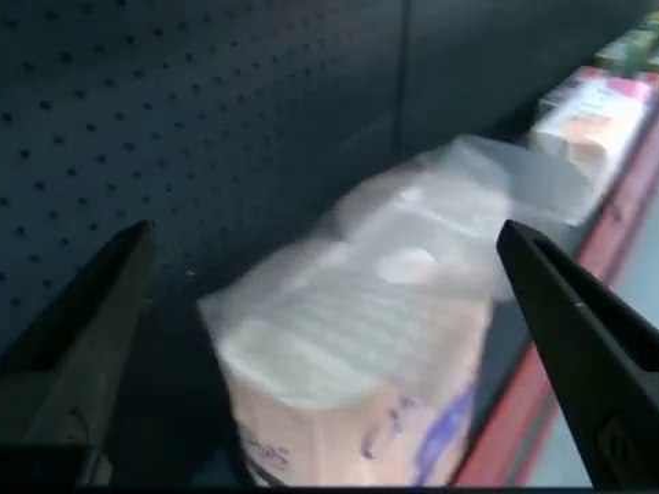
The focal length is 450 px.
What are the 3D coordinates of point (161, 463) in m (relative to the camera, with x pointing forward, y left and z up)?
(0.313, 0.122, -0.157)

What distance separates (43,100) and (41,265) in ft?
0.41

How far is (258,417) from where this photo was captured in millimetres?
151

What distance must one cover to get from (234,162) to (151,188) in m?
0.10

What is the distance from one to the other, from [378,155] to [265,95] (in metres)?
0.25

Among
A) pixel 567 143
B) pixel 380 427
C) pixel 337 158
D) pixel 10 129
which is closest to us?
pixel 380 427

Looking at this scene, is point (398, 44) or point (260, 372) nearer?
point (260, 372)

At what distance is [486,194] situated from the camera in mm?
194

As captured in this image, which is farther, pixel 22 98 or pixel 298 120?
pixel 298 120

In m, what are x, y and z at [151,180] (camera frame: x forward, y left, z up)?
(0.392, 0.160, 0.059)

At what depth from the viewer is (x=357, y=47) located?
1.864 ft

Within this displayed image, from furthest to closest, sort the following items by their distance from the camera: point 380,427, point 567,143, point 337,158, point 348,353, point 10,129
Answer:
point 337,158
point 567,143
point 10,129
point 380,427
point 348,353

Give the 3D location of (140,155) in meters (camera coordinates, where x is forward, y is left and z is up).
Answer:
(0.376, 0.163, 0.079)

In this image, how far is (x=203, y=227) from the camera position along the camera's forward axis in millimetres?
451

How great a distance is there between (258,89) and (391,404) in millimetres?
391

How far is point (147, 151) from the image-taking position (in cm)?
38.0

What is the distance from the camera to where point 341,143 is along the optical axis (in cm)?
61.1

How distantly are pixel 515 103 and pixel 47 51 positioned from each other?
0.73m

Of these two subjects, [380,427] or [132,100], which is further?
[132,100]

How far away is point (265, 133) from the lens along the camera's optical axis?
48.9cm

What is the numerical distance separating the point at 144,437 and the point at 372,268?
10.95 inches

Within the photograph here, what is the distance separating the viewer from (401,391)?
0.514 feet

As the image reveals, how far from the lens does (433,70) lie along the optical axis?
2.294ft
